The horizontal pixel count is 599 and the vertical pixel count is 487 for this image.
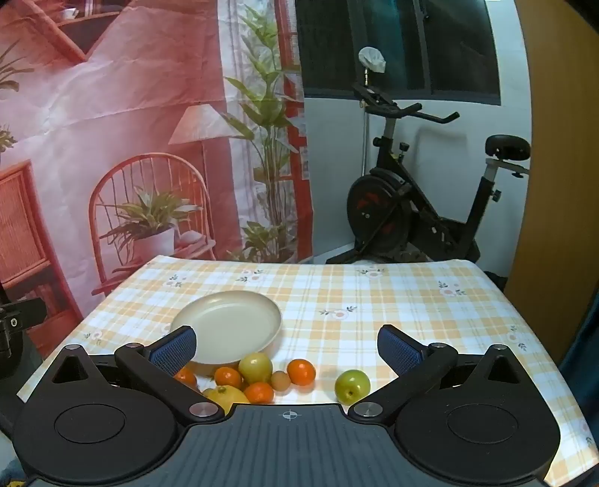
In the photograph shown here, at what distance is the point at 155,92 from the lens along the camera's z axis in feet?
2.133

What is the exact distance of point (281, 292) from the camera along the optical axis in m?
0.573

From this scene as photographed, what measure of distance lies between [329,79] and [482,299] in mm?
1687

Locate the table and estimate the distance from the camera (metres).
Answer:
[412, 300], 0.500 metres

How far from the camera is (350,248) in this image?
1.845 metres

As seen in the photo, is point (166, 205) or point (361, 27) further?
point (361, 27)

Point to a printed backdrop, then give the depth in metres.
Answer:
(112, 150), 0.628 metres

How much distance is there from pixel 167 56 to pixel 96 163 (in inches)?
15.41

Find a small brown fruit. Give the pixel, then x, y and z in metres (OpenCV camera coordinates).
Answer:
(281, 380), at (-0.007, 0.155, 0.344)

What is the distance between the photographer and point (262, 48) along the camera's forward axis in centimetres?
82.8

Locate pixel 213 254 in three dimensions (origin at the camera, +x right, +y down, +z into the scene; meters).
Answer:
(-0.263, -0.027, 0.987)

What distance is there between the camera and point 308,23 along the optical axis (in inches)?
52.09

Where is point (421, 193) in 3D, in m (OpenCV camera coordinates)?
(0.651, -0.329, 1.214)

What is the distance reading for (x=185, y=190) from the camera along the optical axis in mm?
834

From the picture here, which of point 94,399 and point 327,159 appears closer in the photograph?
point 94,399

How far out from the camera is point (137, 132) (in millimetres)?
660

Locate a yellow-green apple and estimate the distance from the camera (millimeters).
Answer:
(255,367), 348 millimeters

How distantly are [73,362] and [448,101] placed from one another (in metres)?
1.637

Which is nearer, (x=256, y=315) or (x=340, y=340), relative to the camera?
(x=340, y=340)

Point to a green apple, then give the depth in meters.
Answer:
[352,387], 0.301 meters

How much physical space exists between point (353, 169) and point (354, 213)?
31.4 cm

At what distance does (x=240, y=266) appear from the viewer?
68.9 cm

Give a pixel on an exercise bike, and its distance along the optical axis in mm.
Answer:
[412,202], 1326 mm
